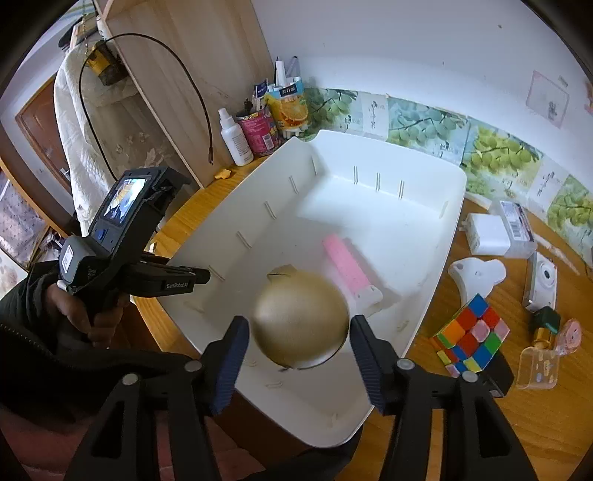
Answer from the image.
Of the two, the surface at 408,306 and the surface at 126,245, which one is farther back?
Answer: The surface at 408,306 is farther.
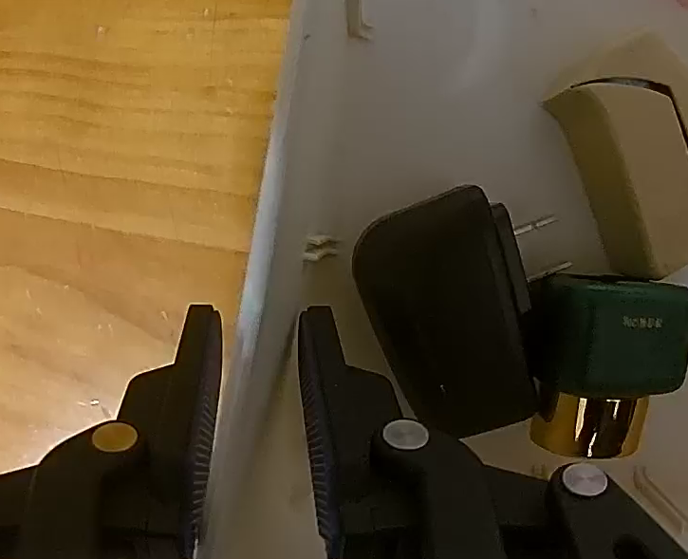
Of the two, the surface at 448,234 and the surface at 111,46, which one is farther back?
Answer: The surface at 111,46 is farther.
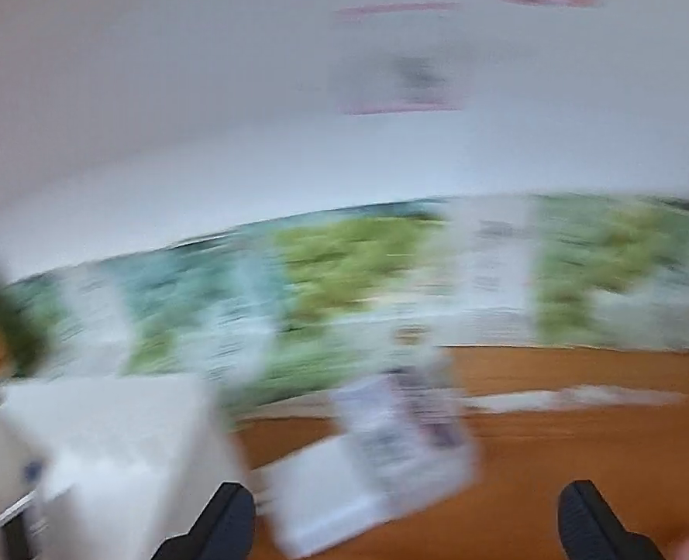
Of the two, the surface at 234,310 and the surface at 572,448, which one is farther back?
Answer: The surface at 234,310 is farther.
